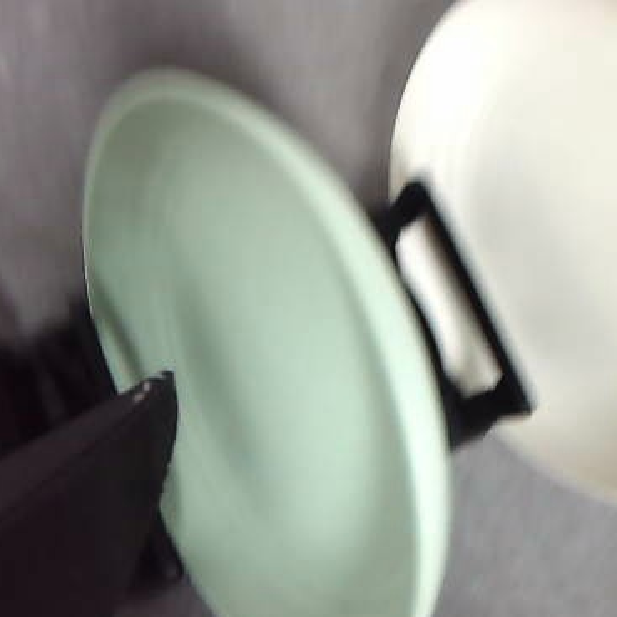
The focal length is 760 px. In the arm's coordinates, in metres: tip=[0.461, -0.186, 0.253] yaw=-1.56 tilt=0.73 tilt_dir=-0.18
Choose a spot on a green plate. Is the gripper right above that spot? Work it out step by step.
Green plate: pixel (239, 271)
Going straight down, the gripper lands at: (350, 444)
Error right in the picture ≈ -0.035 m
Error up in the picture ≈ 0.056 m
Picture right, in the arm's axes = (cos(yaw), sin(yaw)) = (cos(-1.56), sin(-1.56)) = (0.011, -1.000)
Picture up, in the arm's axes = (-sin(yaw), cos(yaw)) = (1.000, 0.011)
Move = error right × picture right + error up × picture up = -0.035 × (0.011, -1.000) + 0.056 × (1.000, 0.011) = (0.056, 0.036) m
Target = tip + move = (0.461, -0.186) + (0.056, 0.036) = (0.517, -0.150) m
Length of the move = √(0.056² + 0.036²) = 0.067 m
Lined up (within 0.02 m)? 0.067 ≥ 0.02, so no
